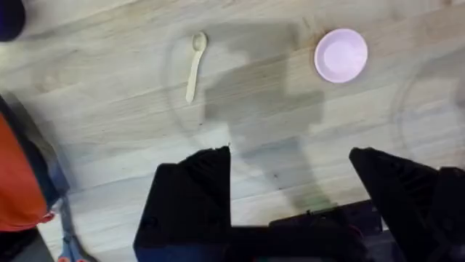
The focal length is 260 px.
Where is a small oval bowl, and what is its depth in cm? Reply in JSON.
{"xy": [341, 56], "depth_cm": 41.2}
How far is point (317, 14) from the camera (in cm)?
40.2
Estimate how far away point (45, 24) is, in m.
0.42
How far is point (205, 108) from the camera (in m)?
0.45
